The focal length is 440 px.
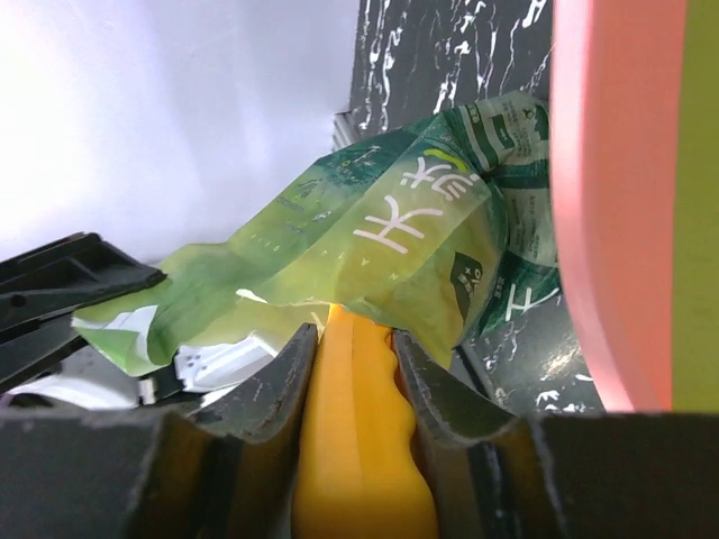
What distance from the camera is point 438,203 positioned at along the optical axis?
19.1 centimetres

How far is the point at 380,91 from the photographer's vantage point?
0.54 metres

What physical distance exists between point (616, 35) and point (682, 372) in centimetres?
12.3

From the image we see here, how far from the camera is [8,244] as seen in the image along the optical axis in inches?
27.73

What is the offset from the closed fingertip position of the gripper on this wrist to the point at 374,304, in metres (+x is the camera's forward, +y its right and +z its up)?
(0.005, 0.006, 0.009)

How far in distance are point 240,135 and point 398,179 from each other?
0.55 m

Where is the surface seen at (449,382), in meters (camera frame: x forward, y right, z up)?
(0.096, 0.019, -0.024)

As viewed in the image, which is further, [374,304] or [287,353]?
[374,304]

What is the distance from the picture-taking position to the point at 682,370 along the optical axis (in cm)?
15.7

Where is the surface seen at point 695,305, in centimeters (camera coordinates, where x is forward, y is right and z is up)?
(15.0, 11.5, -1.1)

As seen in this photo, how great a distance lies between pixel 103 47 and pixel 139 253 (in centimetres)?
39.8

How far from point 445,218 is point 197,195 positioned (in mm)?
666

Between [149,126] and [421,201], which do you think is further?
[149,126]

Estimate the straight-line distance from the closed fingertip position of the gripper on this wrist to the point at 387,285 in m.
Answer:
0.02

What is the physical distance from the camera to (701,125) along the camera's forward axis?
0.436ft

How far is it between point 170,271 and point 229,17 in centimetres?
42.9

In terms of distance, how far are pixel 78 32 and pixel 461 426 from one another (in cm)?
62.7

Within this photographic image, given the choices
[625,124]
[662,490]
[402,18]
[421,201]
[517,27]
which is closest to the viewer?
[662,490]

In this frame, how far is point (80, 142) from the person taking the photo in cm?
60.6

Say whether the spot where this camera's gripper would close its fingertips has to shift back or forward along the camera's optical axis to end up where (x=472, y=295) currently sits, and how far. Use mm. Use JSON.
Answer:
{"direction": "forward", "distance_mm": 40}

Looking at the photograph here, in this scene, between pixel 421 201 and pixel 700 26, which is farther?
pixel 421 201

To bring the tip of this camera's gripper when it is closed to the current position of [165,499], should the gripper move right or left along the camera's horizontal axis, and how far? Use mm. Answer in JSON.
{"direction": "left", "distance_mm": 17}

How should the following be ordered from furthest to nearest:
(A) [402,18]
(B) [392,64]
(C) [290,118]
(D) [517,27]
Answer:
(C) [290,118], (B) [392,64], (A) [402,18], (D) [517,27]

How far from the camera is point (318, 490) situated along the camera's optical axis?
0.239 feet

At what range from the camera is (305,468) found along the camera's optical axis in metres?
0.08

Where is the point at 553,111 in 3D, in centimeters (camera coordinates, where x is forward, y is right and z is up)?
(10.4, 4.5, 3.9)

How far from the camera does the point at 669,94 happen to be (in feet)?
0.41
